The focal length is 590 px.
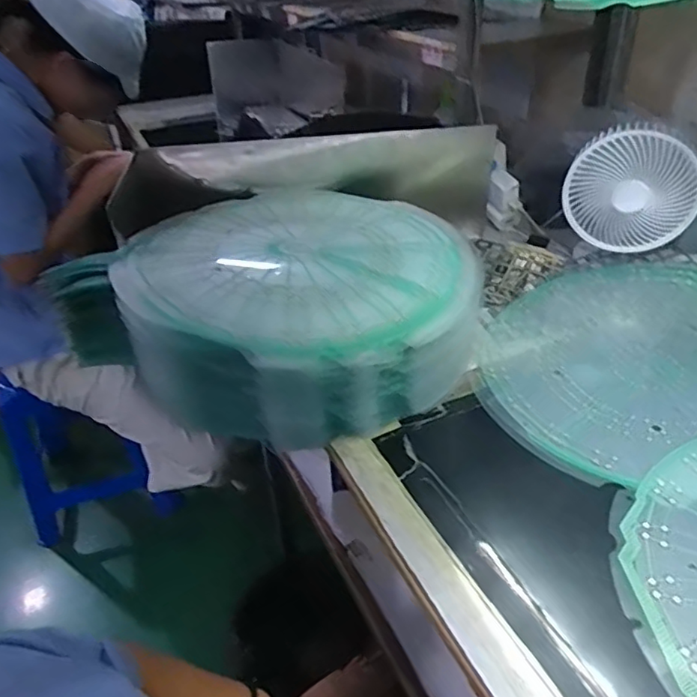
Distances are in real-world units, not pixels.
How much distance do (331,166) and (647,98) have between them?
468 mm

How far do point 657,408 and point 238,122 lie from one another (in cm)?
118.9

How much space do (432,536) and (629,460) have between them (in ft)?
0.653

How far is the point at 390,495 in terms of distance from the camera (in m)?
0.511

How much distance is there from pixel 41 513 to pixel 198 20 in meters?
1.309

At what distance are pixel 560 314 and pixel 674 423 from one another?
0.623 feet

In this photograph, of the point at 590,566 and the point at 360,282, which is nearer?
the point at 590,566

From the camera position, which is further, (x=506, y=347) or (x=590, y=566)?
(x=506, y=347)

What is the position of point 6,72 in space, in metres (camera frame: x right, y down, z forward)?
(-0.548, -0.442, 0.949)

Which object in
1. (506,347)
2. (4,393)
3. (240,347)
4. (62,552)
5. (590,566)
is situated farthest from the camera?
(62,552)

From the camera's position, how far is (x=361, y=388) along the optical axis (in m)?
0.528

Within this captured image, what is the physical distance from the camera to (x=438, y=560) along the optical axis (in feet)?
1.497

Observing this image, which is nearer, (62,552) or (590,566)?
(590,566)

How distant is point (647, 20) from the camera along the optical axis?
0.820m

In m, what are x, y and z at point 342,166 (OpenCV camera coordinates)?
(-0.008, -0.243, 0.789)

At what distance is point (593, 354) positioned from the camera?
651 millimetres

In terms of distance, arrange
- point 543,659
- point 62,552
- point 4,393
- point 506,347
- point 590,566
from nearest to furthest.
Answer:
point 543,659
point 590,566
point 506,347
point 4,393
point 62,552

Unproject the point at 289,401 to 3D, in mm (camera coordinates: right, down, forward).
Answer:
(-51, 46, 513)

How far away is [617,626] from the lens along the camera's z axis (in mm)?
408

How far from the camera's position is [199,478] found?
120.7 cm

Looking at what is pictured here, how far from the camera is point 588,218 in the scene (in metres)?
0.709

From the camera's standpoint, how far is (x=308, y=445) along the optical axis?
553 millimetres

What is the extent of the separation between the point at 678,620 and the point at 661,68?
0.736 meters
